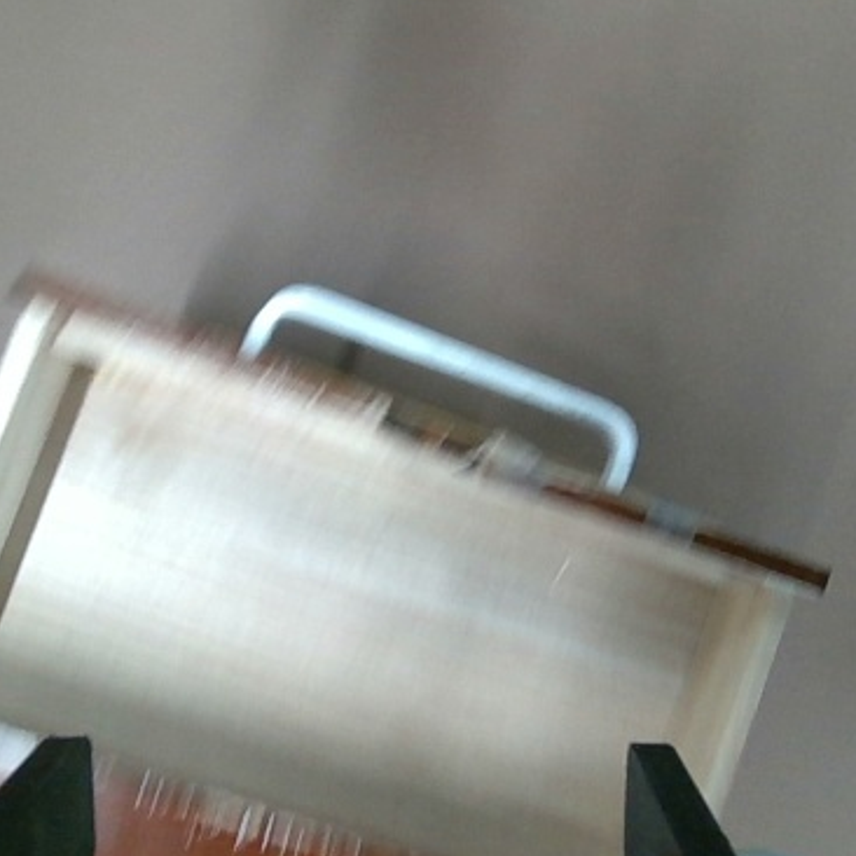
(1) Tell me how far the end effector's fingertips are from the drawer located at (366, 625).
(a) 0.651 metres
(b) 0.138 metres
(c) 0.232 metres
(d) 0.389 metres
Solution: c
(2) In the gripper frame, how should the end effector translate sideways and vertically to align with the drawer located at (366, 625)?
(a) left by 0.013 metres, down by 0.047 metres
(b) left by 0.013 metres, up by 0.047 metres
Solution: a
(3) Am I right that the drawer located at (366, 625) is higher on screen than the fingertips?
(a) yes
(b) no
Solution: a
